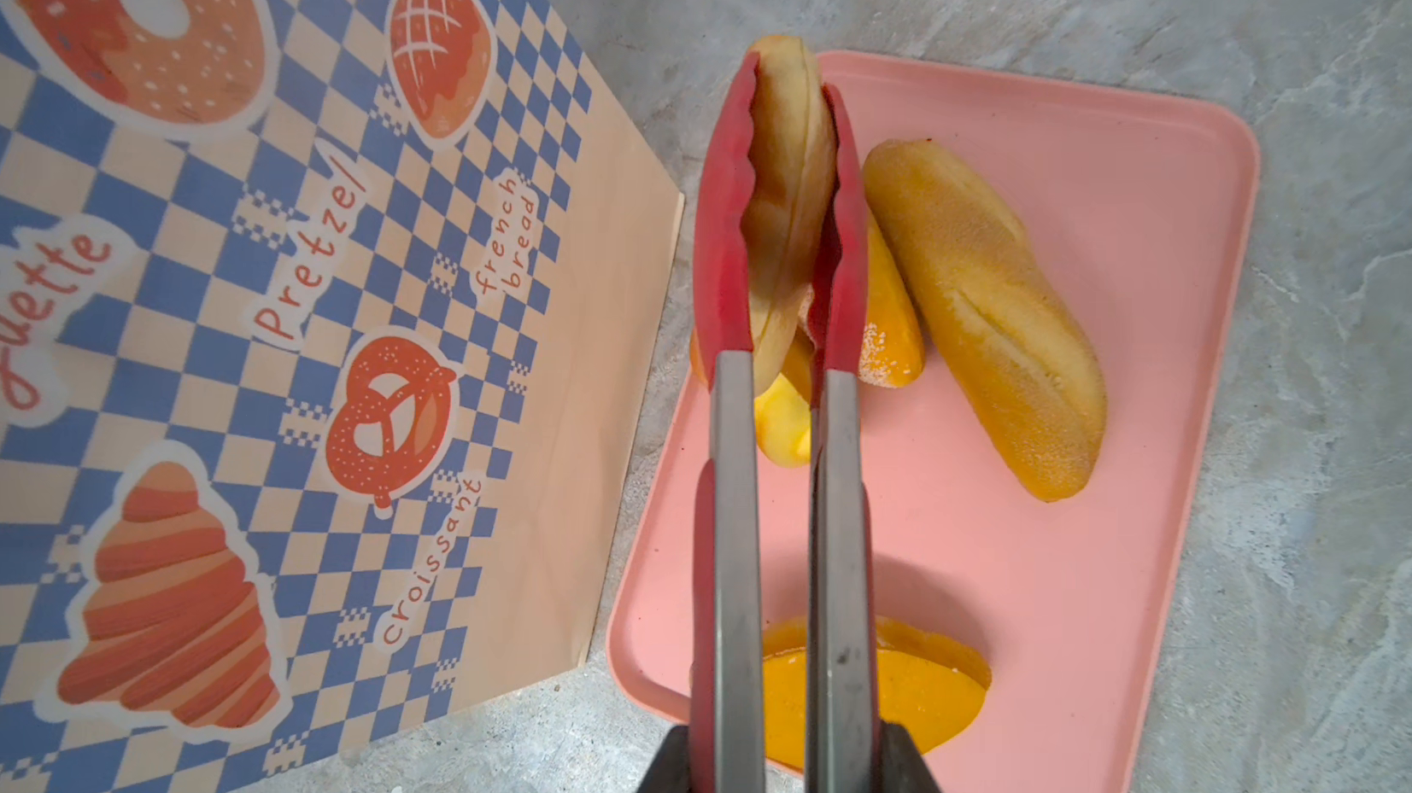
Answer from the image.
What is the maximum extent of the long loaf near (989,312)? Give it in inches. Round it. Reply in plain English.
The physical length of the long loaf near (989,312) comes to roughly 7 inches.
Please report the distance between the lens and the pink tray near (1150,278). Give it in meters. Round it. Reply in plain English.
The pink tray near (1150,278) is at a depth of 0.31 meters.
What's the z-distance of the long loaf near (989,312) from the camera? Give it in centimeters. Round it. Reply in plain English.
The distance between the lens and the long loaf near (989,312) is 27 centimeters.
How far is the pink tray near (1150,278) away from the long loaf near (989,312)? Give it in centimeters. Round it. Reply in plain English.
The vector from the pink tray near (1150,278) to the long loaf near (989,312) has a length of 11 centimeters.
